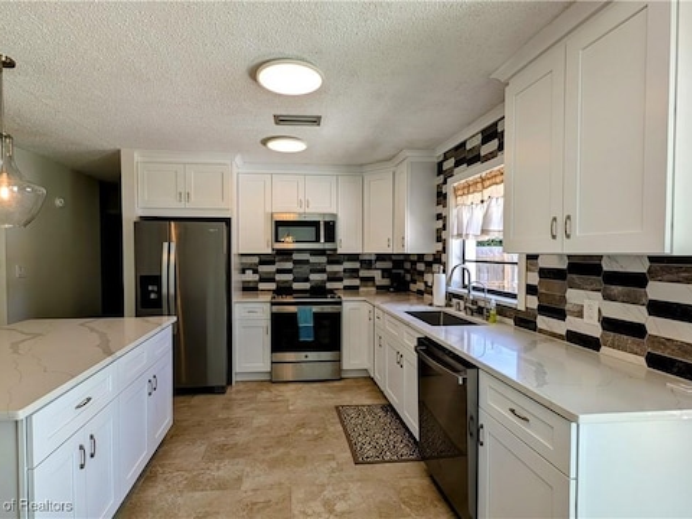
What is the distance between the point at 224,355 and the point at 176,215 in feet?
4.82

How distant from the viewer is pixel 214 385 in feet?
11.6

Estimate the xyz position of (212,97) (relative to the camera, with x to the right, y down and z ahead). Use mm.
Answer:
(-837, -1010, 2278)

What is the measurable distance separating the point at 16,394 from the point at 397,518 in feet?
5.88

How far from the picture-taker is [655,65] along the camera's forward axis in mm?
1228

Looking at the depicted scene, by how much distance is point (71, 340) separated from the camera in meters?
1.93

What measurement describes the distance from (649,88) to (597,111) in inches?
7.6

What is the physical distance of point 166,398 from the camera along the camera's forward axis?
101 inches

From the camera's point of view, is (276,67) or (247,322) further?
(247,322)

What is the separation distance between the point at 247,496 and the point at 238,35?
2.36 metres

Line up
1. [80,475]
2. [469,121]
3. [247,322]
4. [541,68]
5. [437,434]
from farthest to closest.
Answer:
1. [247,322]
2. [469,121]
3. [437,434]
4. [541,68]
5. [80,475]

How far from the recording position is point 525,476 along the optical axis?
4.62 ft

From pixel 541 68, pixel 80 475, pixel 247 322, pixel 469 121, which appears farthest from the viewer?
pixel 247 322

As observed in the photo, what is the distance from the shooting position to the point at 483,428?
170cm

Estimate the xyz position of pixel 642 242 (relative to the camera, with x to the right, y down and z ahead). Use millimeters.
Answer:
(938, -53, 1274)

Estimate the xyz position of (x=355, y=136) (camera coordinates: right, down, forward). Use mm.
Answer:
(65, -1032, 3153)

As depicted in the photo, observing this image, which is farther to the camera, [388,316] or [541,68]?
[388,316]

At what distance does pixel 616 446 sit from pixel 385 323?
221 cm

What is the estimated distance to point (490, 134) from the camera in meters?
2.73

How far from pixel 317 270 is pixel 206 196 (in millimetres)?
1569

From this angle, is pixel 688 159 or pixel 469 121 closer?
pixel 688 159

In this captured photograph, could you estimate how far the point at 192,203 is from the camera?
365cm

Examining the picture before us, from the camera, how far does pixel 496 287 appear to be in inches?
114
